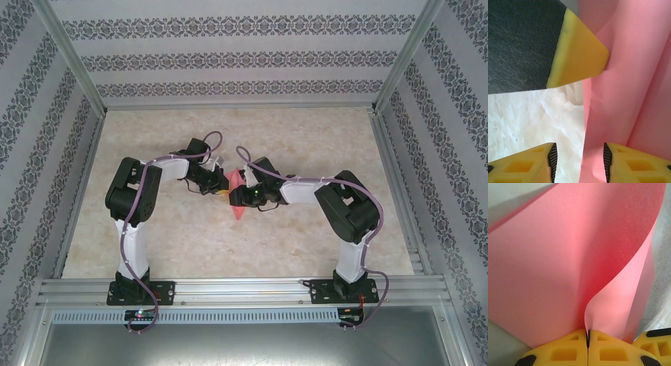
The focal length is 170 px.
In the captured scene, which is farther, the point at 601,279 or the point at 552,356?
the point at 601,279

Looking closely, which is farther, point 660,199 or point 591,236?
point 660,199

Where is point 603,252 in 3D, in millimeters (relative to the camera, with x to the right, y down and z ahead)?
(12, -11, 84)

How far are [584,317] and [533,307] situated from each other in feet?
0.102

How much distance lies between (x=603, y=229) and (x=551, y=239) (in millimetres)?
29

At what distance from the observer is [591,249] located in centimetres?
7.7

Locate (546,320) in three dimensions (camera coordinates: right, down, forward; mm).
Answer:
(-15, 20, 72)

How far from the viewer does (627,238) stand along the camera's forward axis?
0.094m

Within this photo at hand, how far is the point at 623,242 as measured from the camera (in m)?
0.093

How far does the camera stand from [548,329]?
0.245 ft

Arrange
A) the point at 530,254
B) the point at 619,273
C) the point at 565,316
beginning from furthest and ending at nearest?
the point at 619,273
the point at 565,316
the point at 530,254

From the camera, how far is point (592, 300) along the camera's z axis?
89mm

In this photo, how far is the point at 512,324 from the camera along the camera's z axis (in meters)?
0.062

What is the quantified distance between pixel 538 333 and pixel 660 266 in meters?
0.122

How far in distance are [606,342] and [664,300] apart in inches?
5.74

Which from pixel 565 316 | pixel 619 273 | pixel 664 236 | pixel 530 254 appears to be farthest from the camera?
pixel 664 236

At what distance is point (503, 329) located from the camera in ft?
0.201

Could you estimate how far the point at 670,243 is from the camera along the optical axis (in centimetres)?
14.4

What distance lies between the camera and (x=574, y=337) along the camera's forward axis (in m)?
0.080

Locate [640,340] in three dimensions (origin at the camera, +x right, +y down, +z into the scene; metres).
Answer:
(0.049, 0.053, 0.127)

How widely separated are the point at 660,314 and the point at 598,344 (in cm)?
15.5

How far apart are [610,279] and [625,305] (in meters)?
0.028

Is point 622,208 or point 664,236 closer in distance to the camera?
point 622,208
